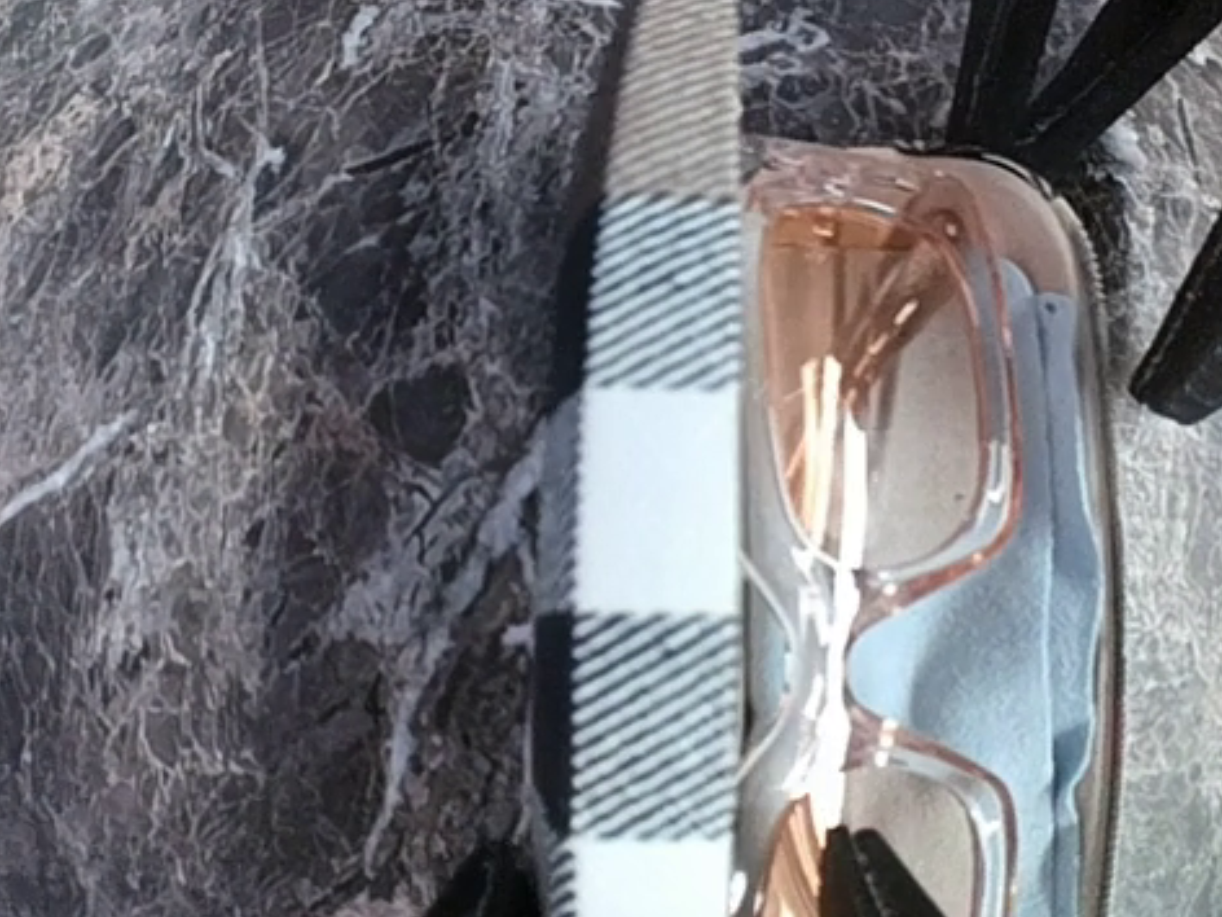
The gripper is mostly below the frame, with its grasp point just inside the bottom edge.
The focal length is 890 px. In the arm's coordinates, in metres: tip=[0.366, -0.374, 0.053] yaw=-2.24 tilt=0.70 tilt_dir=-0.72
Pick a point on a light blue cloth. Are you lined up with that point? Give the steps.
Light blue cloth: at (982, 669)
Spot straight below the gripper: (680, 873)
Gap right in the image: about 0.040 m
Gap up in the image: about 0.022 m
Image right, in the arm's axes = (cos(yaw), sin(yaw)) = (cos(-2.24), sin(-2.24)) = (-0.620, -0.784)
Image up, in the arm's axes = (-sin(yaw), cos(yaw)) = (0.784, -0.620)
Move = gap right * image right + gap up * image up = 0.040 * (-0.620, -0.784) + 0.022 * (0.784, -0.620) = (-0.008, -0.045) m
Target = tip + move = (0.366, -0.374) + (-0.008, -0.045) = (0.358, -0.419) m
Distance to move = sqrt((-0.008)^2 + (-0.045)^2) = 0.046 m
Lined up (within 0.02 m)? 0.046 >= 0.02, so no
